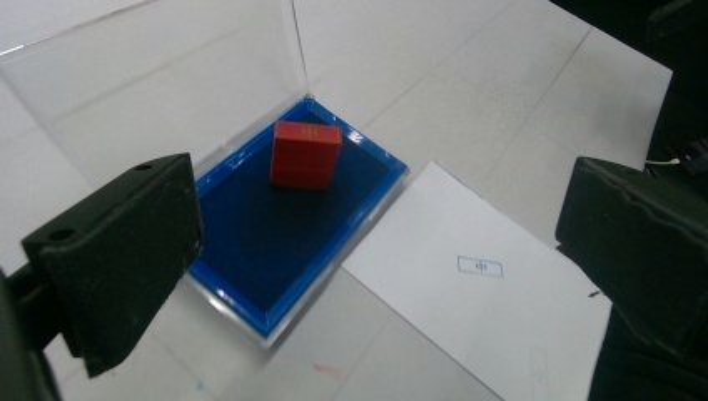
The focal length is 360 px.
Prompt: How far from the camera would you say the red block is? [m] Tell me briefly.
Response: The depth is 0.180 m.

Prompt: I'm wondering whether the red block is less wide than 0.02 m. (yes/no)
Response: No.

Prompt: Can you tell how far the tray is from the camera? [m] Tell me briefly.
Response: It's 0.167 m away.

